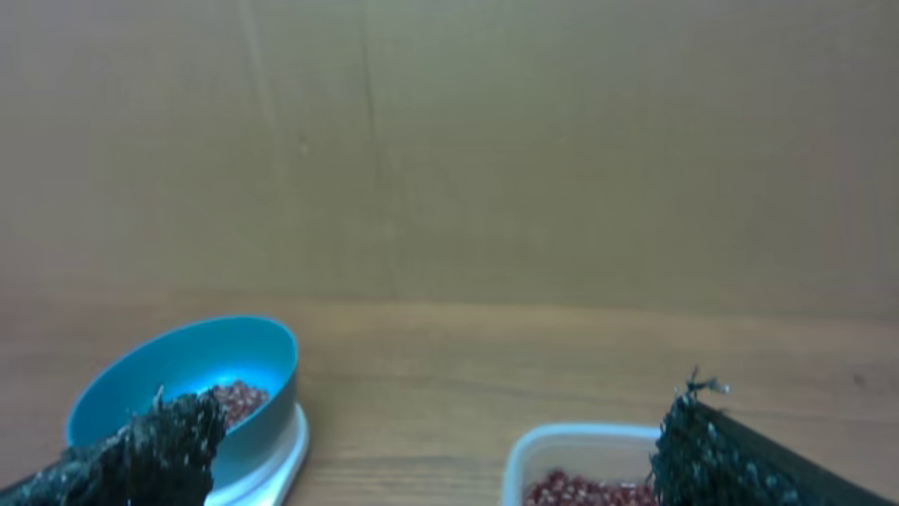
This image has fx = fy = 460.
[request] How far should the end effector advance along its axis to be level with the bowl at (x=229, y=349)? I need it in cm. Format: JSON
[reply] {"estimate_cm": 28.9}
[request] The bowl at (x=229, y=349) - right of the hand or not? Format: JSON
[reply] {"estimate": false}
